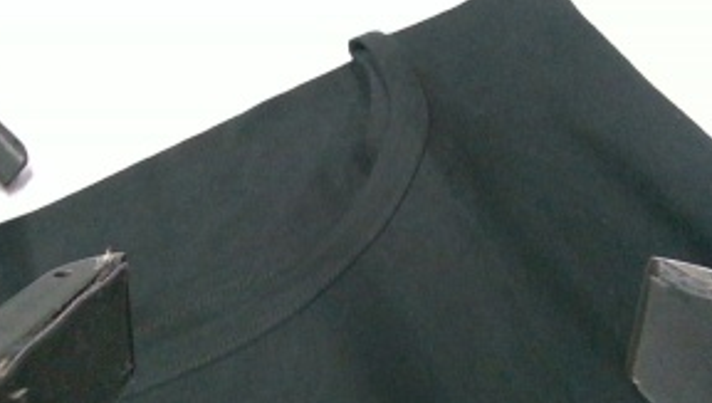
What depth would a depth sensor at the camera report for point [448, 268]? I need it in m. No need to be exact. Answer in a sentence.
It's about 0.21 metres away.
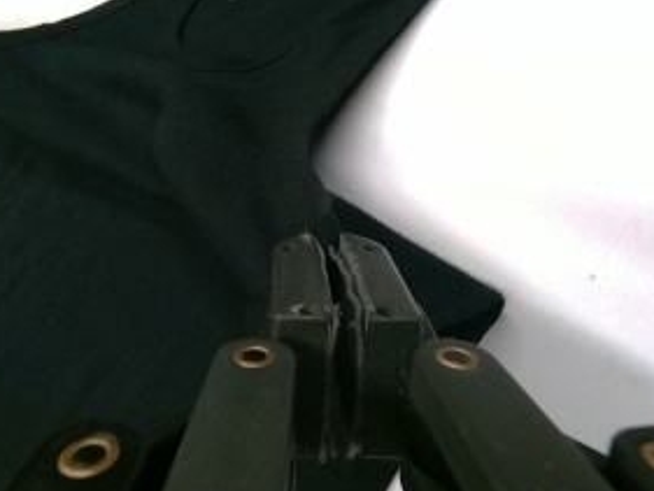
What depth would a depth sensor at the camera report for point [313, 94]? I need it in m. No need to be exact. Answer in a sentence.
It's about 0.23 metres away.
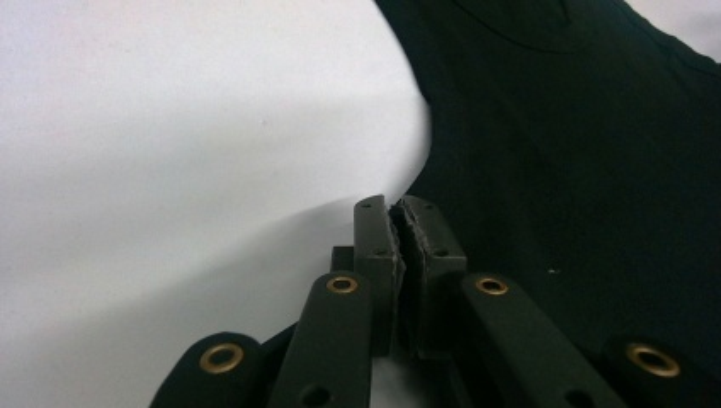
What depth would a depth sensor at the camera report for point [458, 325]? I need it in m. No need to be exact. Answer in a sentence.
It's about 0.07 metres away.
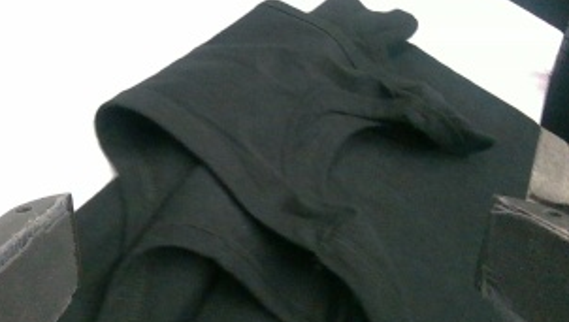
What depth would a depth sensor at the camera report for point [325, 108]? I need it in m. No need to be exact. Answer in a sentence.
It's about 0.26 metres away.
